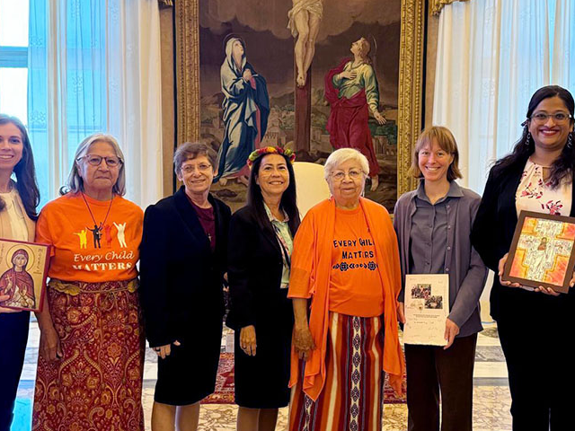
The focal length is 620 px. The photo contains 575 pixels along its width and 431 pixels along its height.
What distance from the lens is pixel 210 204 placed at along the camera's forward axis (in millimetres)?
3078

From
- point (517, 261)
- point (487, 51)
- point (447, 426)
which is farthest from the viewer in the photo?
point (487, 51)

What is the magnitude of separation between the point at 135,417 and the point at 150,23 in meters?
5.19

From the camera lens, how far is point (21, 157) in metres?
2.78

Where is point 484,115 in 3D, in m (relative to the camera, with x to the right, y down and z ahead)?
(2.26, -1.15, 6.97)

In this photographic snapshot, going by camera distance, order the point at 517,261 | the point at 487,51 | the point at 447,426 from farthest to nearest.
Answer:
the point at 487,51 > the point at 447,426 > the point at 517,261

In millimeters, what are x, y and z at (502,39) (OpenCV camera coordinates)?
(2466, -2015, 6955)

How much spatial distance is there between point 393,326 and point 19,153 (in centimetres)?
179

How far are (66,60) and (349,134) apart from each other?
320 centimetres

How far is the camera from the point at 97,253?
276cm

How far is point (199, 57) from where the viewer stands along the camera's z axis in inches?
281

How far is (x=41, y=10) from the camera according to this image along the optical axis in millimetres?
7118

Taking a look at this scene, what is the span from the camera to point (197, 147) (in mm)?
2991

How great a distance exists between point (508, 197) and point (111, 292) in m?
1.75

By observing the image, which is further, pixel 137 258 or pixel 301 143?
pixel 301 143

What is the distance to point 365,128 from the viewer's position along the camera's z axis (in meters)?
7.12

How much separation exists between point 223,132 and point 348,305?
4708mm

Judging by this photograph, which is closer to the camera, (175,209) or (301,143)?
(175,209)

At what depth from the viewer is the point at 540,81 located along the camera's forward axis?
696 cm

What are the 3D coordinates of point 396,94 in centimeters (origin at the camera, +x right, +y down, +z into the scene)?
(126, -139, 710)

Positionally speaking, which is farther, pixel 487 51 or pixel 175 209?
pixel 487 51

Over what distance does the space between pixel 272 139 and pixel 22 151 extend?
453 centimetres

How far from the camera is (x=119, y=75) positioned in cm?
706
